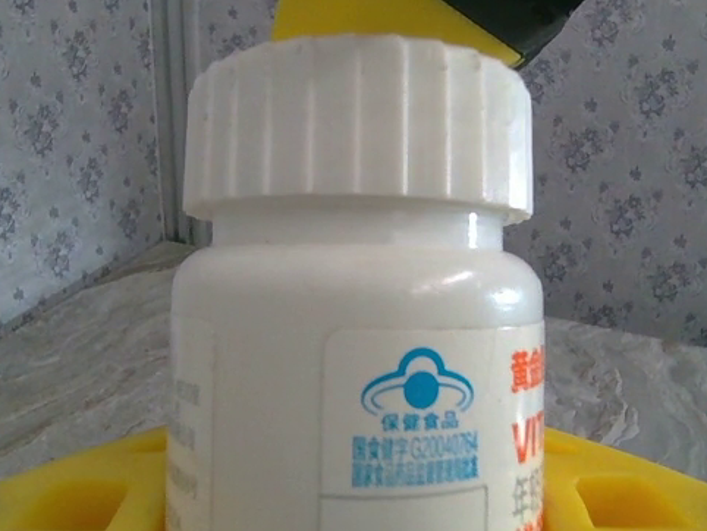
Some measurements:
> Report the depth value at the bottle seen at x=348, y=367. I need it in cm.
5.0 centimetres
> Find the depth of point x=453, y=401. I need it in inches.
2.0 inches
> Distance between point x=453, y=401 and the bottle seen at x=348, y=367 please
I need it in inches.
0.4 inches
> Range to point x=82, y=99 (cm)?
57.6 centimetres
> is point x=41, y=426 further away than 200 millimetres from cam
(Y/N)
Y
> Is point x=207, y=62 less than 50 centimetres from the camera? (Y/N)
N
